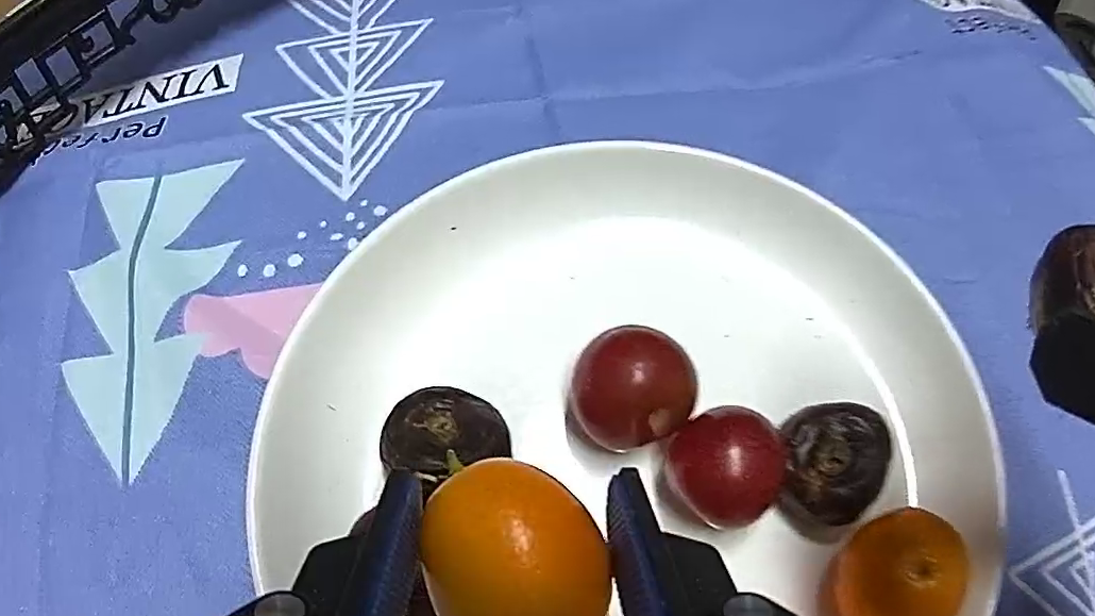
How far should the jaws open to grab the red fruit at (635, 379) in inches? -> around 1.6 inches
Farther one, the white plate or the dark fruit at (841, 442)? -> the white plate
How far is the blue patterned cloth from me, looking through this camera in inches? -> around 8.8 inches
